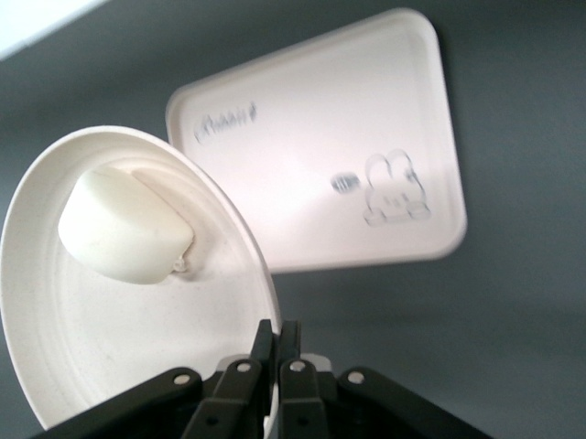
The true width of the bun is 61 millimeters.
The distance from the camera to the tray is 359 millimeters.
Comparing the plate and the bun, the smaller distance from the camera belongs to the bun.
